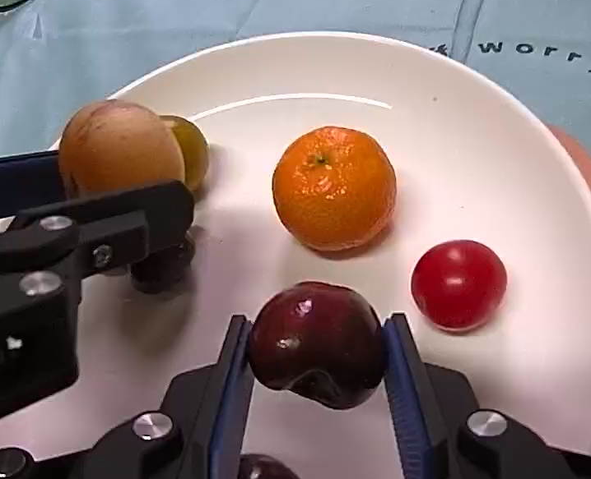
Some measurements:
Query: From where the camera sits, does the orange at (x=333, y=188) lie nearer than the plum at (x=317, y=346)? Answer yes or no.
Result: no
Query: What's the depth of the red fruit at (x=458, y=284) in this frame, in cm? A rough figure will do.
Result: approximately 15cm
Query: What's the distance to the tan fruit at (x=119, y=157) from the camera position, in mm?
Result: approximately 149mm
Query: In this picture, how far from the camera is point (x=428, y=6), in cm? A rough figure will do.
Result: approximately 27cm
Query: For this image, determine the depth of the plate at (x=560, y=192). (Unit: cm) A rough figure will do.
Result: approximately 16cm
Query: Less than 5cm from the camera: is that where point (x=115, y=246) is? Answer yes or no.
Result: no
